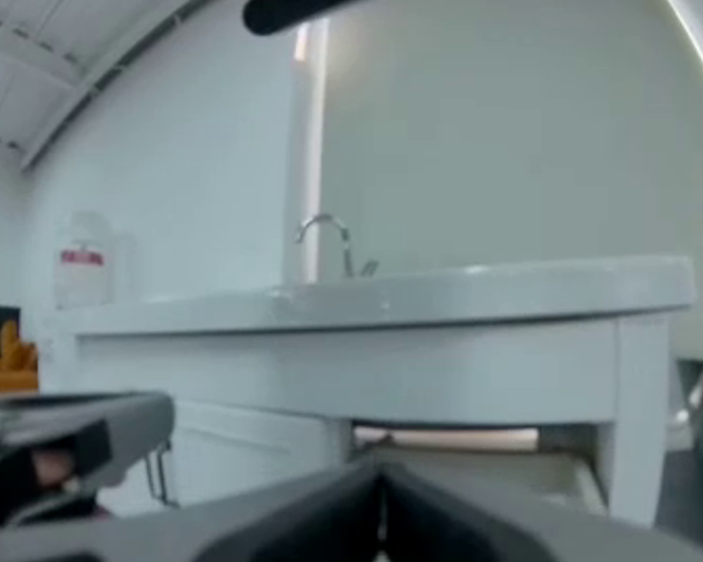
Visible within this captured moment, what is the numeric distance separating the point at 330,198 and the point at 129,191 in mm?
1127

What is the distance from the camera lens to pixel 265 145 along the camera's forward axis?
106.0 centimetres

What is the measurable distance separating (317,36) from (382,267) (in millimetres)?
1123

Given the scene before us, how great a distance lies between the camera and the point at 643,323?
20.6cm

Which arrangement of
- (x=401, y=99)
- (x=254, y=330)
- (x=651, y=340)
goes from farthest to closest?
1. (x=401, y=99)
2. (x=254, y=330)
3. (x=651, y=340)

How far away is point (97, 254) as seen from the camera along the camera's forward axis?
50.09 inches

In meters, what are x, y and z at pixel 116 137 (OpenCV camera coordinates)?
(-1.459, -0.910, 1.672)

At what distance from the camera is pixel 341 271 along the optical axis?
3.500 ft

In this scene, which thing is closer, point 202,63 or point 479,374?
point 479,374

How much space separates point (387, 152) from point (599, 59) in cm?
83.0

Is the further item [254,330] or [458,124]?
[458,124]

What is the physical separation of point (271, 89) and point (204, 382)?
1122 millimetres

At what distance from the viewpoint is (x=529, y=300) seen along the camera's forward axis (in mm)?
244

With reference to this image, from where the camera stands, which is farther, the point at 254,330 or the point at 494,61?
the point at 494,61

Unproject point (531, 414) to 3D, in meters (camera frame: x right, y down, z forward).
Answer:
(0.160, 0.117, 0.237)

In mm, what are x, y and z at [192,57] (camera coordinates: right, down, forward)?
(-862, -1201, 1444)

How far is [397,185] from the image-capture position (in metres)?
1.026

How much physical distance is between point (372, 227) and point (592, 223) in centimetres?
68.0

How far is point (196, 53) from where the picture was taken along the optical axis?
56.47 inches

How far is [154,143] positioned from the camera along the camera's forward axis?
4.643 feet

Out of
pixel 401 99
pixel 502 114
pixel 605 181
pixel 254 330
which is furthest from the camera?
pixel 401 99

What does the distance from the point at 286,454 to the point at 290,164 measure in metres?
0.918

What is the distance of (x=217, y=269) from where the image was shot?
1.065 metres
